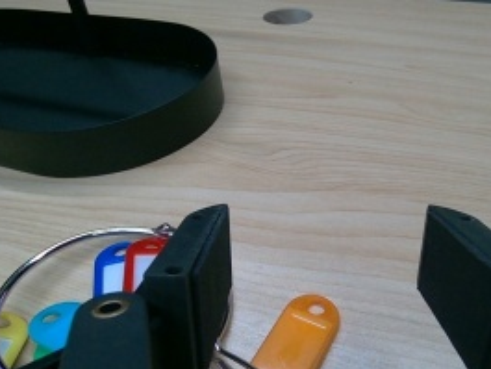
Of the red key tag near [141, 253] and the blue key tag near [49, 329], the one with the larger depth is the red key tag.
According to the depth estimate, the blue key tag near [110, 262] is 0.173 metres from the camera.
